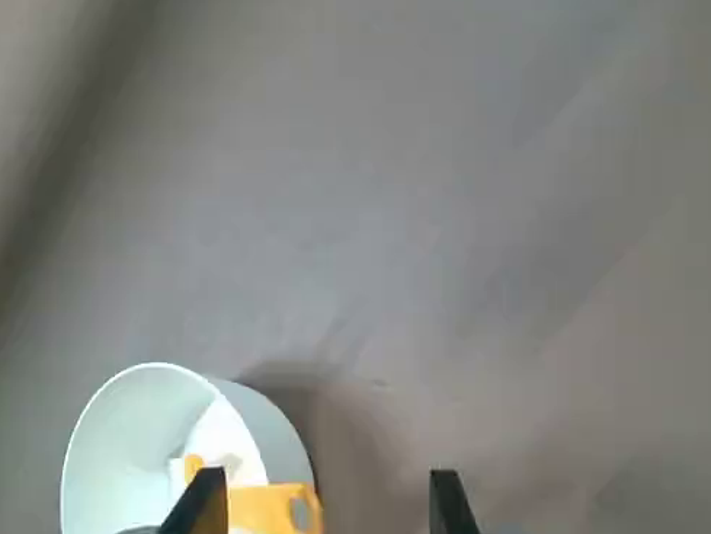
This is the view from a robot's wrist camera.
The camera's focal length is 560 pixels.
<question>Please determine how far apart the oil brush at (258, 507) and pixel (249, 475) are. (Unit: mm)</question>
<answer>Approx. 57 mm.</answer>
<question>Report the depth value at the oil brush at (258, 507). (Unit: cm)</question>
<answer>Approx. 18.8 cm.</answer>
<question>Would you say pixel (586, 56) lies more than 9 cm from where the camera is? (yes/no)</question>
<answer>Yes.</answer>
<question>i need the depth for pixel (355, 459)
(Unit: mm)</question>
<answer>Approx. 227 mm.</answer>
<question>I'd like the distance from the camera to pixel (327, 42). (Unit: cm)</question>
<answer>Approx. 26.0 cm.</answer>
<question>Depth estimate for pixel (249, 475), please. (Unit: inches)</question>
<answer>Approx. 9.5 in.</answer>
